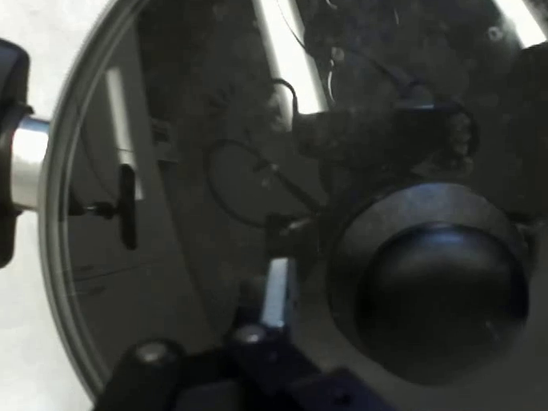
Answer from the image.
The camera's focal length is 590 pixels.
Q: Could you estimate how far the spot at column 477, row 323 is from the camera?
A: 5.7 in
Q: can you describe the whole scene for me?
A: a dark, shiny glass lid with a rounded black knob fills most of the view, and its surface reflects bright light strips and some equipment. a black piece with a silvery metal collar sticks in from the left over a pale surface. dark, blurry gripper parts show at the bottom.
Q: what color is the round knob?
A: the round knob is black.
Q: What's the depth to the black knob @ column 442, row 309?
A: 5.7 in
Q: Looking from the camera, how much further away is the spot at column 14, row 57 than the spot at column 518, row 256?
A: 2.2 in
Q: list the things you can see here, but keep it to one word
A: lid
